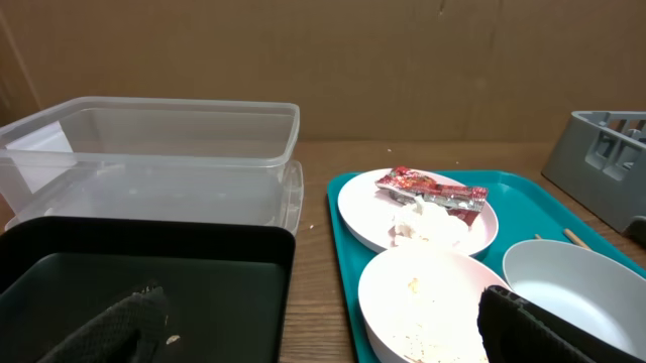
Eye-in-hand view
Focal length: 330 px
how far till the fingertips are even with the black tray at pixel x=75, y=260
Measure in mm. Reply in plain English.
The approach-axis offset between the TCP and the black tray at pixel x=75, y=260 is 185 millimetres.
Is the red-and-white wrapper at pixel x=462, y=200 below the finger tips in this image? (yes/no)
No.
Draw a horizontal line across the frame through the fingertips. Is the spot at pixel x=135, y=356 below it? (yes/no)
Yes.
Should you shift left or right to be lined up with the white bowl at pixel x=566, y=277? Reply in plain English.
In this image, the white bowl at pixel x=566, y=277 sits on the gripper's right.
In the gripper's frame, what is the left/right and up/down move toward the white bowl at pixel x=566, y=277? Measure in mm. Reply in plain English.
To center the white bowl at pixel x=566, y=277 on the tool axis, the gripper moves 228 millimetres right and 142 millimetres down.
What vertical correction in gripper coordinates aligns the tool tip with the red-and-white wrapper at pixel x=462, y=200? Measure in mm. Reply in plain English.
The up/down offset of the red-and-white wrapper at pixel x=462, y=200 from the tool axis, in the gripper frame, is 111 millimetres down.
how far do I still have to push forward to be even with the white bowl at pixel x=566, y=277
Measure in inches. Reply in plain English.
Measured along the approach axis, the fingertips are short of the white bowl at pixel x=566, y=277 by 6.4 inches.
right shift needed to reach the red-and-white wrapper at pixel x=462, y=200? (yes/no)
yes
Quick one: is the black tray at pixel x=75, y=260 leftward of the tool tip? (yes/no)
yes
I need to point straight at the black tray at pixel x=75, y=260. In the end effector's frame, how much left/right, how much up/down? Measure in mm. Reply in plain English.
The alignment correction needed for the black tray at pixel x=75, y=260 in the gripper's frame is 247 millimetres left and 140 millimetres down.
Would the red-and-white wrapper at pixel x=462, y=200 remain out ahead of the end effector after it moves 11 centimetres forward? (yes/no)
yes
